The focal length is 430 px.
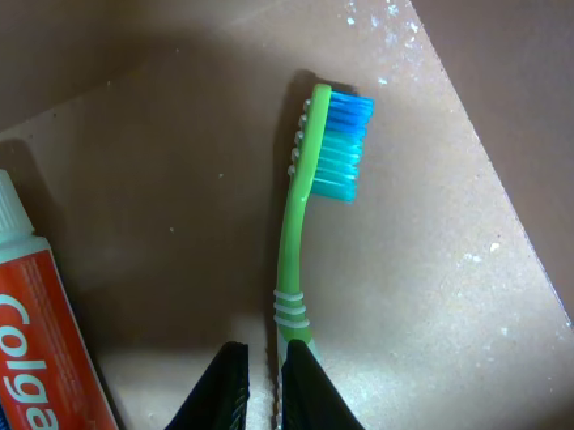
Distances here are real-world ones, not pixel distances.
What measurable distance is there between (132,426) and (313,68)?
0.377ft

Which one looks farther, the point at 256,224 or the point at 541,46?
the point at 256,224

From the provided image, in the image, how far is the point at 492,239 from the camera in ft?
0.432

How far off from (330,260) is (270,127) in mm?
43

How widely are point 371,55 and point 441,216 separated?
0.171 feet

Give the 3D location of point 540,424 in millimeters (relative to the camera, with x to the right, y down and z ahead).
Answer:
(76, 63, 133)

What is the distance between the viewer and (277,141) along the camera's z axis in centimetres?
12.4

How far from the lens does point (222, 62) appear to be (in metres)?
0.122

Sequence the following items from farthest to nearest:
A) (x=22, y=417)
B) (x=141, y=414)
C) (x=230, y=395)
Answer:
1. (x=141, y=414)
2. (x=22, y=417)
3. (x=230, y=395)

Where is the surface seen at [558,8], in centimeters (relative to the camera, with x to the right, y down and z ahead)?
(5.3, -4.1, 8.7)

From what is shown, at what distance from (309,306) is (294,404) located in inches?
1.93

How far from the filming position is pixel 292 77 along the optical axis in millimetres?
124

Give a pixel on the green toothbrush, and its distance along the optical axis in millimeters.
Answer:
(290, 238), 117 millimeters

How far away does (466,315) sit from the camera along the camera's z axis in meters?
0.131

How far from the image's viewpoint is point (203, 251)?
0.393 feet

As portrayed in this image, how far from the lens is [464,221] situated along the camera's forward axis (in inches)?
5.15

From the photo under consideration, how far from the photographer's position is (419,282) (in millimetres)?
129

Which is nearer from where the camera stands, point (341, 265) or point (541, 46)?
point (541, 46)
